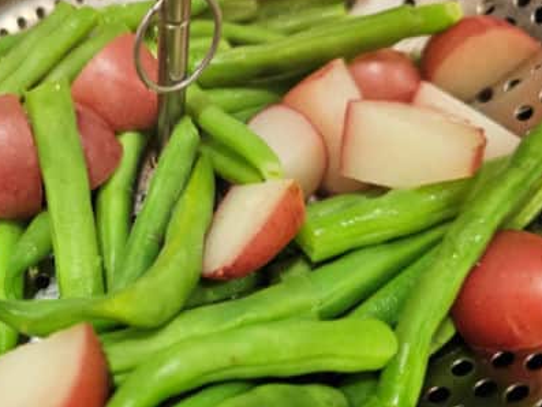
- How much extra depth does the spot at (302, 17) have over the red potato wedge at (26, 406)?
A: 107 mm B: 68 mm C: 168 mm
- A
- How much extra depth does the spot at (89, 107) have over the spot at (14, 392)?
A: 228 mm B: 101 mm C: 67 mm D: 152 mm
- C
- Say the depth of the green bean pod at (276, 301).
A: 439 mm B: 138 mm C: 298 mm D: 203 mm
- C
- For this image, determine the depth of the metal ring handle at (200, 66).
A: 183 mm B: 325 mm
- B
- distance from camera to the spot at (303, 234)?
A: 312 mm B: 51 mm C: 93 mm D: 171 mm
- A
